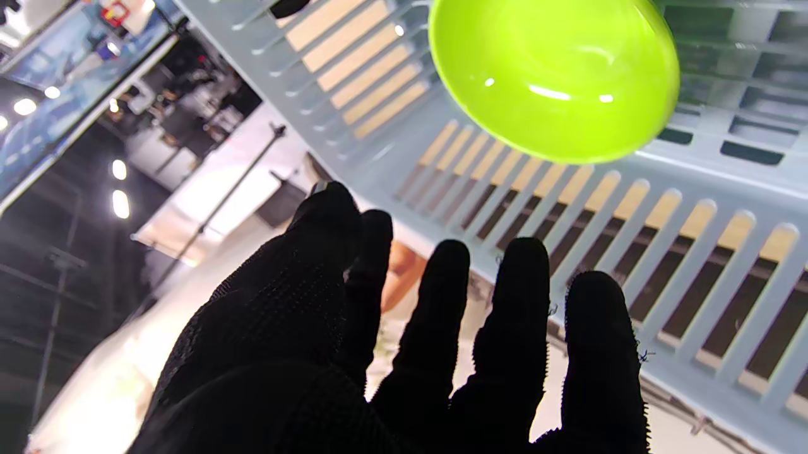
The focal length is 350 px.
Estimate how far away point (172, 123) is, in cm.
291.7
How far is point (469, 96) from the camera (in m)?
0.27
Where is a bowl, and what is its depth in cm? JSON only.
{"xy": [555, 75], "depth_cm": 24.3}
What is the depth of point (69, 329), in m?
2.98
